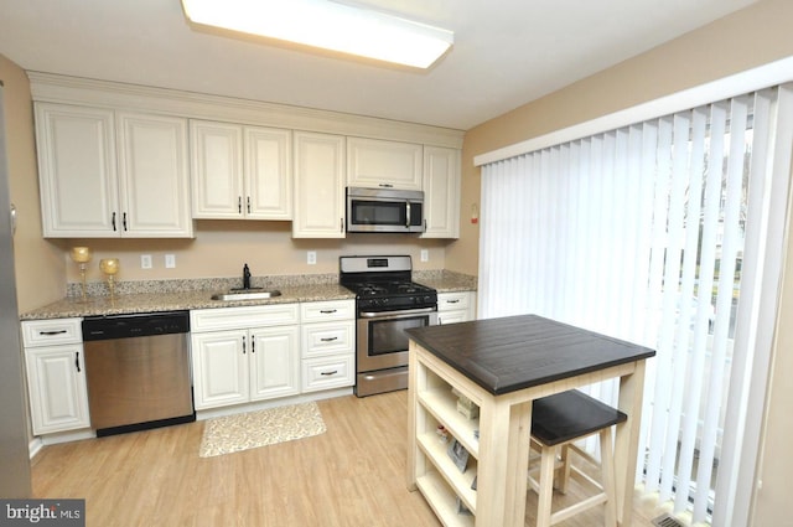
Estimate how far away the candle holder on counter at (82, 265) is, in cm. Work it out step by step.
Edge pixels: (83, 246), (83, 301)
Actual size ≈ 39.9 cm
Size in the image = 301 - 246 = 55 px
Focal length ≈ 350 px
Depth = focal length · actual size / size in the image = 350 · 39.9 / 55 = 253.9 cm
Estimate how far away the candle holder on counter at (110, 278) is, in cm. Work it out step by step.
Edge pixels: (110, 258), (110, 298)
Actual size ≈ 30.0 cm
Size in the image = 298 - 258 = 40 px
Depth = focal length · actual size / size in the image = 350 · 30.0 / 40 = 262.5 cm
